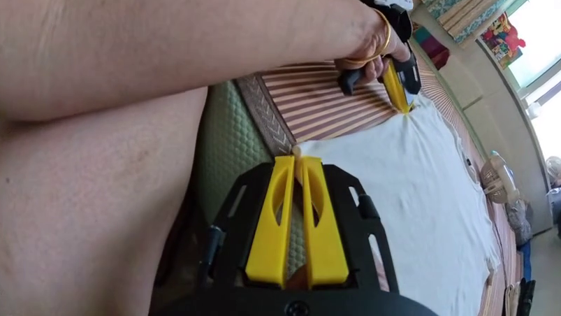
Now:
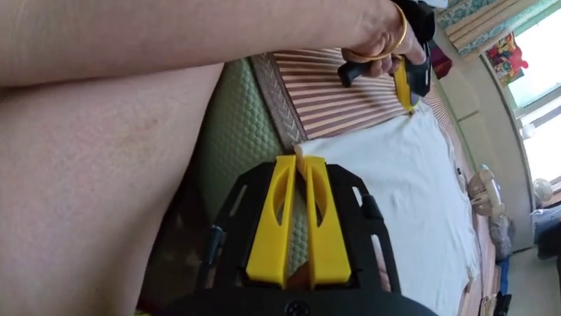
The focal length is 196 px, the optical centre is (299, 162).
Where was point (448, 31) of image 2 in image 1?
[441, 20]
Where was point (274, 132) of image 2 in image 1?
[262, 143]
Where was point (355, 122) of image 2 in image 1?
[351, 124]
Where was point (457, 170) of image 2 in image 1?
[466, 162]
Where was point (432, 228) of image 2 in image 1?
[444, 224]
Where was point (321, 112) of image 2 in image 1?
[313, 118]
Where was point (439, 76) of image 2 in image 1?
[438, 67]
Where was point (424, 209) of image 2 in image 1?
[434, 205]
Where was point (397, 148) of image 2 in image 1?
[398, 146]
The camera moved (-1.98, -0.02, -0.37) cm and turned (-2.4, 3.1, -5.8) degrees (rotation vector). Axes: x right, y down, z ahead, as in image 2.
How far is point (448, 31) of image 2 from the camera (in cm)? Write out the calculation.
Same point in image 1: (441, 20)
Lens distortion: too large to triangulate
Estimated depth: about 122.8 cm
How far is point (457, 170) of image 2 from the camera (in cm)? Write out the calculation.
Same point in image 1: (466, 162)
Lens distortion: too large to triangulate
Estimated depth: about 62.5 cm
